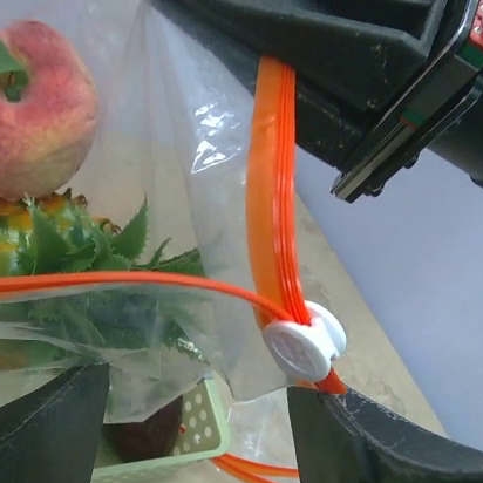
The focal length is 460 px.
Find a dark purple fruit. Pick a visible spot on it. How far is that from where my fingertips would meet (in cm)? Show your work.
Where the fingertips would meet: pixel (196, 362), depth ≈ 14.8 cm
Dark purple fruit: pixel (136, 440), depth ≈ 33.9 cm
Ahead = object depth − fingertip depth = 33.9 − 14.8 = 19.1 cm
Right of the fingertips ≈ -5.5 cm
Down from the fingertips ≈ 9.0 cm
Distance = √(ahead² + right² + down²) = √(19.1² + (-5.5)² + 9.0²) = 21.8 cm
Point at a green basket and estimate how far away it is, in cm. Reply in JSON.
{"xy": [204, 440], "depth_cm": 36.7}
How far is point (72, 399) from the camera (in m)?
0.11
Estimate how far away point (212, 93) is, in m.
0.12
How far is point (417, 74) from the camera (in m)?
0.12
